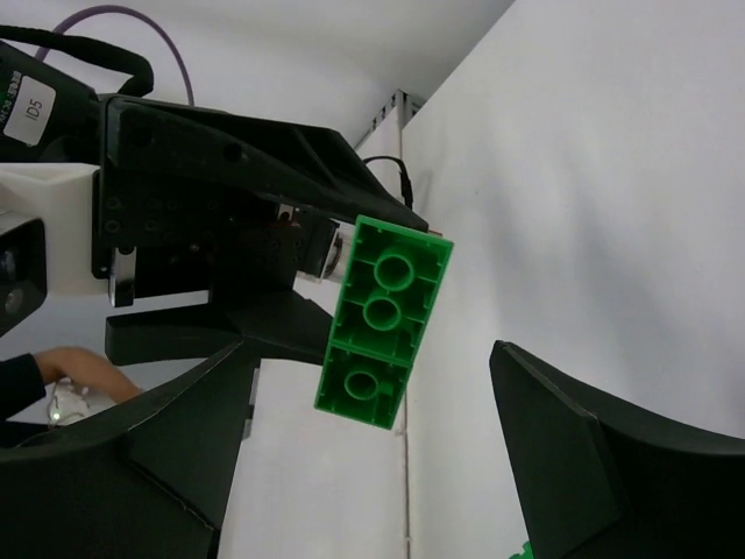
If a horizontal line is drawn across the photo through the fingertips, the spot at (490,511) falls below it.
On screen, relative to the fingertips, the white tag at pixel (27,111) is higher.
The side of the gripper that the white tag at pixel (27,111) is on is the left.
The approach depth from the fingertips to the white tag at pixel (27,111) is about 4.5 inches.
